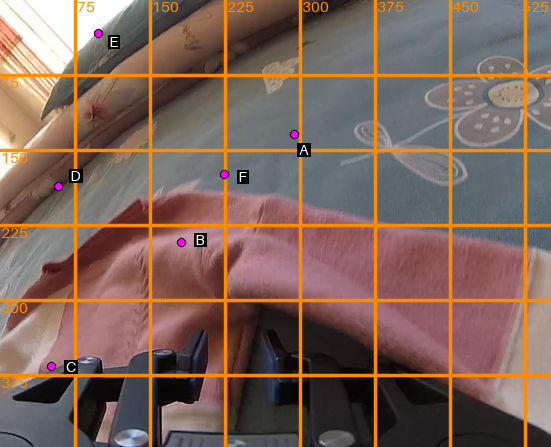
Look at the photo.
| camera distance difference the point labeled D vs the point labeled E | 17.1 centimetres |
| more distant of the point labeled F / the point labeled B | The point labeled F |
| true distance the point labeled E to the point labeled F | 79.0 centimetres |
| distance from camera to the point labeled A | 35.2 centimetres |
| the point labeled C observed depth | 29.4 centimetres |
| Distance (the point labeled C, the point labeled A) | 36.2 centimetres |
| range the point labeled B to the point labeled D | 98.0 centimetres |
